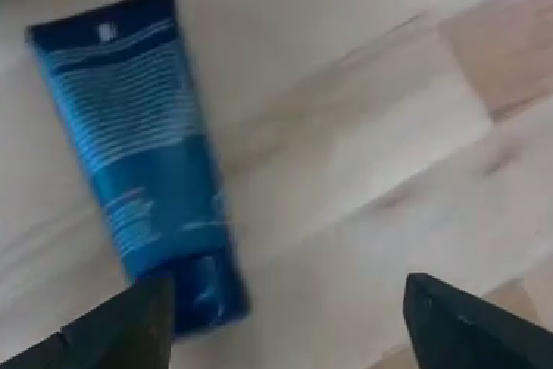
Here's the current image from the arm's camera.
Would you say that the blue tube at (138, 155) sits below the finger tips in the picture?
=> No.
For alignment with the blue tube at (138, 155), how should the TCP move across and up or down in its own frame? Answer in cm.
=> Left: 3.9 cm; up: 2.7 cm.
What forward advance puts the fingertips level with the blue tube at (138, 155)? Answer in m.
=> 0.031 m.
